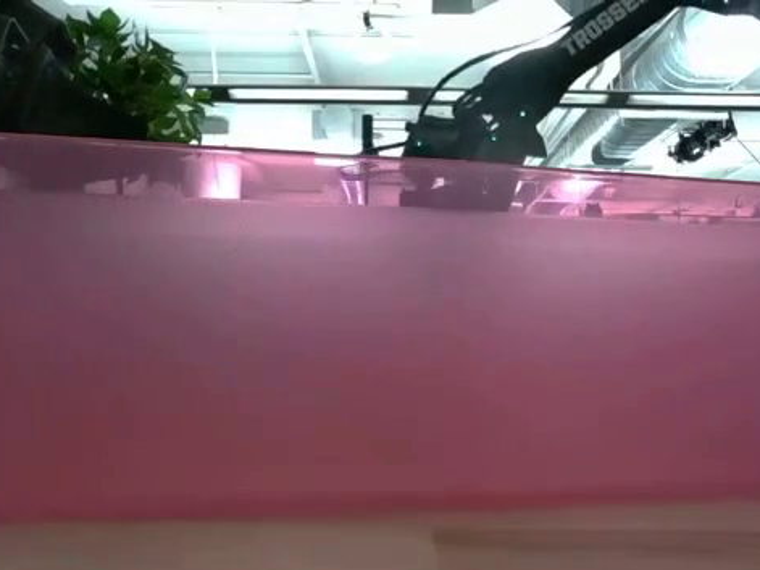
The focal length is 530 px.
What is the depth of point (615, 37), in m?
0.519
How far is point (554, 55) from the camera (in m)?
0.533
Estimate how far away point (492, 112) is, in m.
0.551
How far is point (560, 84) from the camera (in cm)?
54.6
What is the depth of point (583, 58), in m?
0.527
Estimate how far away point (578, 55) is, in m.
0.521
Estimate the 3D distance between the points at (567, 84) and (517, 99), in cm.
6.4
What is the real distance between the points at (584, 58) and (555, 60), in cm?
2.9
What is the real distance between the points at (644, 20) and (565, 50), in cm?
7.7
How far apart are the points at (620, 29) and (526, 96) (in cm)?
10.4
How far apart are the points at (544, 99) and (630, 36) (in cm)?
9.9
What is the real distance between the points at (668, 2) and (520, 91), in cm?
15.6
